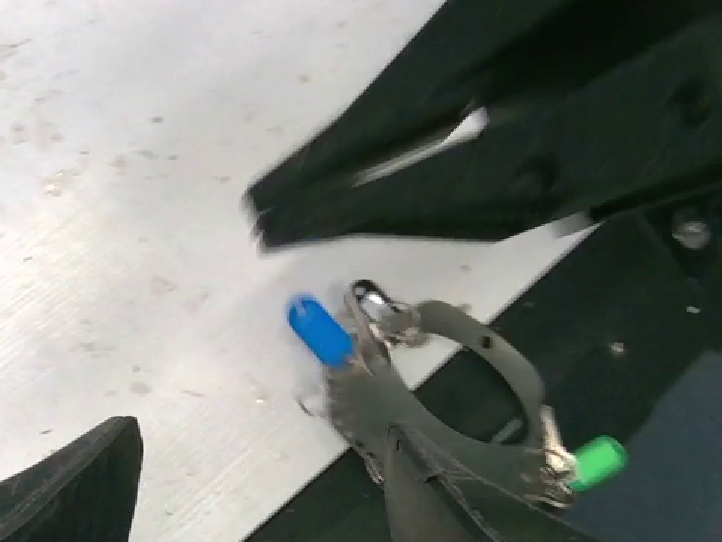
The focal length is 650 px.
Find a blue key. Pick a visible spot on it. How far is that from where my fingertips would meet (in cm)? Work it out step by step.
Where the fingertips would meet: pixel (259, 431), depth ≈ 14.9 cm
Blue key: pixel (319, 328), depth ≈ 38.1 cm
Forward = object depth - fingertip depth = 38.1 - 14.9 = 23.2 cm
Right of the fingertips ≈ 2.7 cm
Down from the fingertips ≈ -3.4 cm
Distance = √(forward² + right² + down²) = √(23.2² + 2.7² + (-3.4)²) = 23.6 cm
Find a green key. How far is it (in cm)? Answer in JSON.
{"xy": [597, 462], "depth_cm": 43.6}
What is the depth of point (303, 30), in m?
0.393
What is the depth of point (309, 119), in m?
0.394
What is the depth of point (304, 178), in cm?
17.1
